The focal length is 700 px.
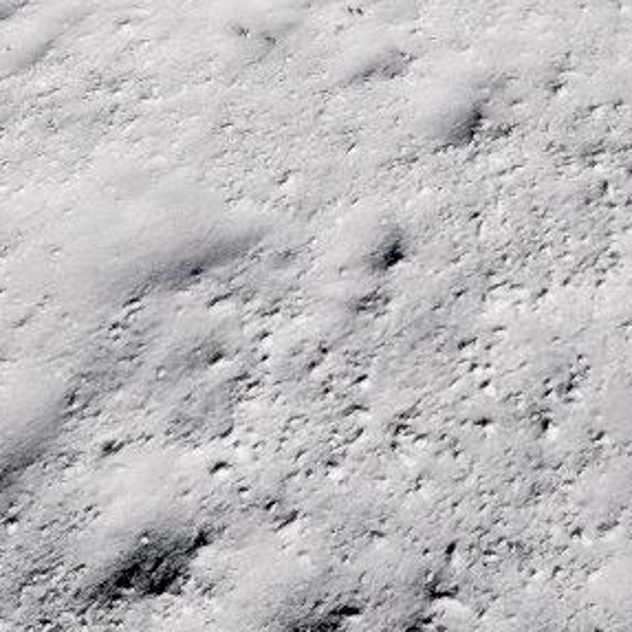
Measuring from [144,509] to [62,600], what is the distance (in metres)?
0.57

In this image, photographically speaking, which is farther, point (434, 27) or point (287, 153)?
point (434, 27)

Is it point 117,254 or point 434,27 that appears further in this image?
point 434,27

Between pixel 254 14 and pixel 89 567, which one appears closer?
pixel 89 567

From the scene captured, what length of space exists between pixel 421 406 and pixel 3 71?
512 centimetres

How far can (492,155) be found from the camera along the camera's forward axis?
16.9ft

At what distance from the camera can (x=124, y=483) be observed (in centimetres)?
431

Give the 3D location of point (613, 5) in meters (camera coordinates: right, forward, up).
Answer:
(2.72, 5.96, 2.84)

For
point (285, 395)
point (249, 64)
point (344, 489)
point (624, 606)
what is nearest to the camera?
point (624, 606)

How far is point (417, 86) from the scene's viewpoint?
5.73 m

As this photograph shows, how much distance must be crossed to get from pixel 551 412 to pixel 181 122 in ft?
12.5

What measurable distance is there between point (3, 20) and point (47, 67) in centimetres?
113

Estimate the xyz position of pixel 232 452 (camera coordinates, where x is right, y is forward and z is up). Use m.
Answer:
(-0.47, 4.28, -0.77)

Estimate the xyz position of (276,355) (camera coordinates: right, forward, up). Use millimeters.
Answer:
(-231, 4551, -229)

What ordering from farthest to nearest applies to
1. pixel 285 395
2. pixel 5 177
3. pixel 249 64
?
pixel 249 64 → pixel 5 177 → pixel 285 395

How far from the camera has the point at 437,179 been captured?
16.8ft

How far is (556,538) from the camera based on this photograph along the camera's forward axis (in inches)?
143

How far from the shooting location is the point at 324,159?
5404mm

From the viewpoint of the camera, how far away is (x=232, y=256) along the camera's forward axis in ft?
16.5

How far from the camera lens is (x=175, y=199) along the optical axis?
5410 millimetres

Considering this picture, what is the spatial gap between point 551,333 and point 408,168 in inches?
67.9

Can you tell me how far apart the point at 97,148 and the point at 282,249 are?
2025mm

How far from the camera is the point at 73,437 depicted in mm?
4524
